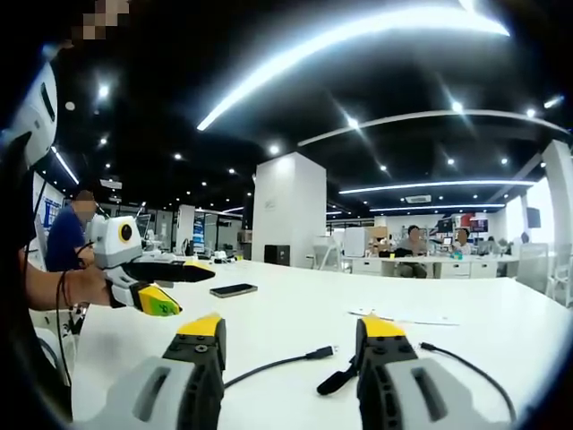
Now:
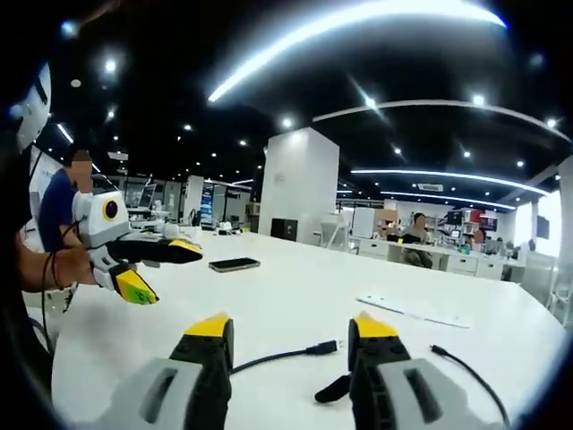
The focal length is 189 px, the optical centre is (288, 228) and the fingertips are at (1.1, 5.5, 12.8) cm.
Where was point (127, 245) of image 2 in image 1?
[141, 266]
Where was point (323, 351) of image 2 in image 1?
[321, 355]
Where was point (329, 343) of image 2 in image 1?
[325, 348]
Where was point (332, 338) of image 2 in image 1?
[328, 344]
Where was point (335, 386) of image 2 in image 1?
[333, 379]
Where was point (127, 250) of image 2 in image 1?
[141, 271]
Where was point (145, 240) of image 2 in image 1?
[158, 262]
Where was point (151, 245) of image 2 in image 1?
[165, 266]
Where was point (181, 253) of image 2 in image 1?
[194, 272]
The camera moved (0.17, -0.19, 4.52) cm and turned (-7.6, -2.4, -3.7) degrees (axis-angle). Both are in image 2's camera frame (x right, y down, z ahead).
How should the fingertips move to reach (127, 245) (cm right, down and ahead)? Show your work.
Same point in image 1: (141, 266)
Lens distortion: too large to triangulate
Depth ≈ 19.0 cm
Right of the camera ≈ -22.2 cm
Down from the camera ≈ 2.3 cm
Offset = (right, down, depth) − fingertips = (-22.2, 2.3, 19.0) − (1.1, 5.5, 12.8) = (-23.3, -3.2, 6.2) cm
Between the fingers? no
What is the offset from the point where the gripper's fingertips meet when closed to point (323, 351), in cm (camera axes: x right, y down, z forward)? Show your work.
Same point in image 1: (321, 355)
Lens distortion: too large to triangulate
Depth ≈ 21.3 cm
Right of the camera ≈ 4.7 cm
Down from the camera ≈ 16.7 cm
Offset = (right, down, depth) − fingertips = (4.7, 16.7, 21.3) − (1.1, 5.5, 12.8) = (3.6, 11.2, 8.5) cm
Between the fingers? no
